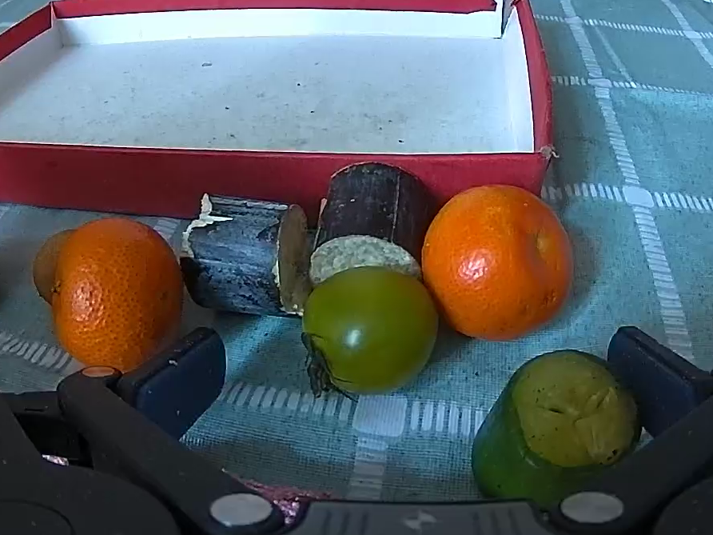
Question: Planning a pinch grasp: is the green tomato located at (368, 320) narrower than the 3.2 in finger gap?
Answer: yes

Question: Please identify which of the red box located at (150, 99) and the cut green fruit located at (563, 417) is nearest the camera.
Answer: cut green fruit

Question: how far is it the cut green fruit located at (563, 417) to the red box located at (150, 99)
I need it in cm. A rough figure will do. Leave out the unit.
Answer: 26

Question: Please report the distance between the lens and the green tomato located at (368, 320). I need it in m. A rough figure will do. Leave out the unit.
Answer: 0.14

